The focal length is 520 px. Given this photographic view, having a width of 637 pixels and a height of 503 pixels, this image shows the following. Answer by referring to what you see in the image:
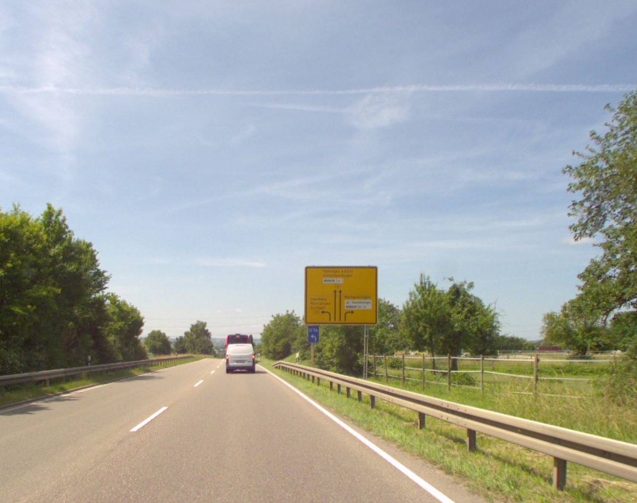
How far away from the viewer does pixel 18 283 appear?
21588mm

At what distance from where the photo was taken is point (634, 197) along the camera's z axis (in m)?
11.1

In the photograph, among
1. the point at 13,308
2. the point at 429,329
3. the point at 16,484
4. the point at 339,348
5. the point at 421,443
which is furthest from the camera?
the point at 339,348

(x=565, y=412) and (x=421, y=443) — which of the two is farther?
(x=565, y=412)

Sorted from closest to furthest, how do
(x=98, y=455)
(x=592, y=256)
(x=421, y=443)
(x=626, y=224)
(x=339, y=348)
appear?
(x=98, y=455) < (x=421, y=443) < (x=626, y=224) < (x=592, y=256) < (x=339, y=348)

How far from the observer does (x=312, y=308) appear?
27037mm

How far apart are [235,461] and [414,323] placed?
82.8 feet

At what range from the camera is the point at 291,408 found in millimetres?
12609

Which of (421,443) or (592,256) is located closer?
(421,443)

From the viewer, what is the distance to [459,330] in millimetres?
30537

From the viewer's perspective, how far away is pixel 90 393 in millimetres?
17122

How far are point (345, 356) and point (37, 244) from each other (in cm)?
2036

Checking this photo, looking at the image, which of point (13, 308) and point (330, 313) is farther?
point (330, 313)

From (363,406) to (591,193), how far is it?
632 centimetres

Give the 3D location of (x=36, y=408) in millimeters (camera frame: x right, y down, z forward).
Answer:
(-7695, 4141, 12649)

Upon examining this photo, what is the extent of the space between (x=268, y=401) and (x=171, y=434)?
19.6ft

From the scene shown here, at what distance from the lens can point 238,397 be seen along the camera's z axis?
15.4 metres

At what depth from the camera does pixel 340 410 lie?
38.8 ft

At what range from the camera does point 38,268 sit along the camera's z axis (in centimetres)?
2354

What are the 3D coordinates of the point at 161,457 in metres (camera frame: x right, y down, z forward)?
(-2.20, 2.83, 6.65)

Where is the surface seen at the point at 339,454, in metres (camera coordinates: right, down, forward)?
(0.28, 2.88, 7.19)

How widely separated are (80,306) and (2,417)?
1972 centimetres

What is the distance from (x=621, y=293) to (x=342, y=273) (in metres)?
13.1
